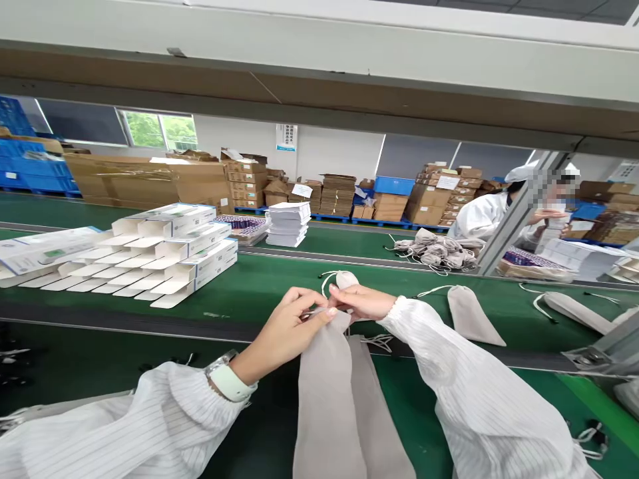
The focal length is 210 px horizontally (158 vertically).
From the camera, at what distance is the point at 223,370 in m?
0.194

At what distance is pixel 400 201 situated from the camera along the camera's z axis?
312.6 cm

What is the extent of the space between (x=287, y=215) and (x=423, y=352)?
0.570 metres

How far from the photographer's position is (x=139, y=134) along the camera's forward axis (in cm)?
758.2

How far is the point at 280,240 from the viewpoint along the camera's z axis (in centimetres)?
71.9

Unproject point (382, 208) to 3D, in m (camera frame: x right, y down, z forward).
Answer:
(1.018, -0.657, 3.287)

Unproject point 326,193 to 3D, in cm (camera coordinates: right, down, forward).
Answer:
(12.3, -93.8, 319.3)

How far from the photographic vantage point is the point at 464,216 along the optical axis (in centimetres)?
100.9

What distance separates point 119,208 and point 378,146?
4.115 meters

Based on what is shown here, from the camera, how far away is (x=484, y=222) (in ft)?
3.055

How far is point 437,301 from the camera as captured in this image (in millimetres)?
484

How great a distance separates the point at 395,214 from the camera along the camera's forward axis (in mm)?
3234

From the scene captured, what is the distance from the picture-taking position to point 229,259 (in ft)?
1.883

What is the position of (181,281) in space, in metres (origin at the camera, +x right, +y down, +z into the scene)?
(-0.281, 0.116, 0.449)

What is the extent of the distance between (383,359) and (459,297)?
27.8cm
